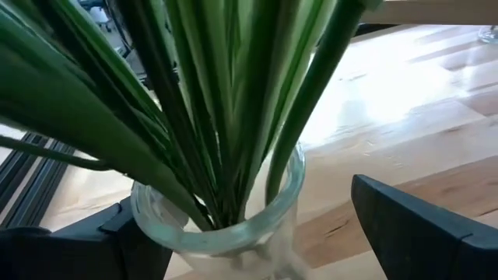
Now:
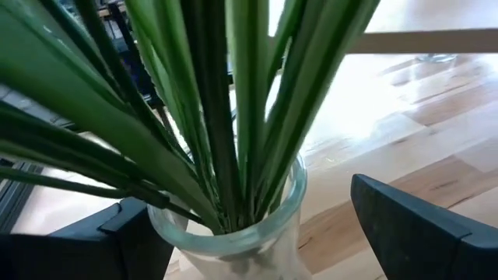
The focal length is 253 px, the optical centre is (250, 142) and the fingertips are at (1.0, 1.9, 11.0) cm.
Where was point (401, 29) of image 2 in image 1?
out of view
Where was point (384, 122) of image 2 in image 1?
[433, 108]
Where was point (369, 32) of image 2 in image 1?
out of view
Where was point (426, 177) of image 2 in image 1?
[483, 171]
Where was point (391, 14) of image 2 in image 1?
out of view
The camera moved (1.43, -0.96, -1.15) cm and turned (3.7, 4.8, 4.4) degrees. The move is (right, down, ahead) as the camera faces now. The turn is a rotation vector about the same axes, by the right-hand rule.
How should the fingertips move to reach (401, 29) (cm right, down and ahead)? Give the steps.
Match in image 1: out of view, so can't triangulate
Estimated depth ≈ 12.8 cm
Right of the camera ≈ 7.8 cm
Down from the camera ≈ -5.8 cm
Offset = (right, down, depth) − fingertips = (7.8, -5.8, 12.8) − (1.0, 1.9, 11.0) = (6.8, -7.7, 1.8) cm
Between the fingers? no
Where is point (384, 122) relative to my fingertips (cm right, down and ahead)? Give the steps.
Match in image 1: (433, 108)
Lens distortion: small, but the shift is too small to rely on once the turn is undone
Estimated depth ≈ 30.8 cm
Right of the camera = (x − centre x) × depth / focal length = (384 − 250) × 30.8 / 253 = 16.3 cm
Down from the camera = (y − centre y) × depth / focal length = (122 − 142) × 30.8 / 253 = -2.4 cm
Offset = (right, down, depth) − fingertips = (16.3, -2.4, 30.8) − (1.0, 1.9, 11.0) = (15.3, -4.3, 19.8) cm
Between the fingers? no
